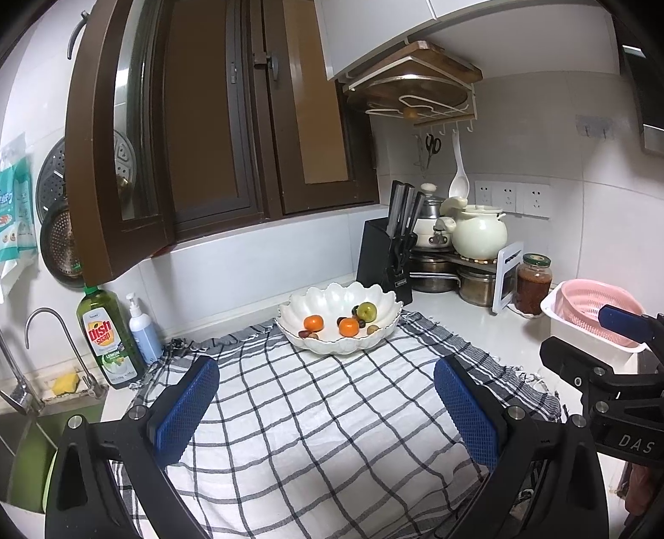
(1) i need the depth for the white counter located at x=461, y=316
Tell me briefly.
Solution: Close to 0.596 meters.
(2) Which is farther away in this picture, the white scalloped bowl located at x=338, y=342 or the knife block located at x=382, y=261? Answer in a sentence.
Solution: The more distant is the knife block.
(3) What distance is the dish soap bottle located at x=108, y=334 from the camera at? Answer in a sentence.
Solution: The dish soap bottle located at x=108, y=334 sits about 0.389 meters away.
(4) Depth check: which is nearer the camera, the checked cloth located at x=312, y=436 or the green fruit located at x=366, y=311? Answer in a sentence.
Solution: The checked cloth is closer to the camera.
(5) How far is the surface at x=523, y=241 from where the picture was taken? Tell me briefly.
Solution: About 0.611 meters from the camera.
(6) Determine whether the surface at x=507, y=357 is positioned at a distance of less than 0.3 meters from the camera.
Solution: No.
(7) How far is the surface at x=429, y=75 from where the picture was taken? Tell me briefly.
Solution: Close to 0.447 meters.
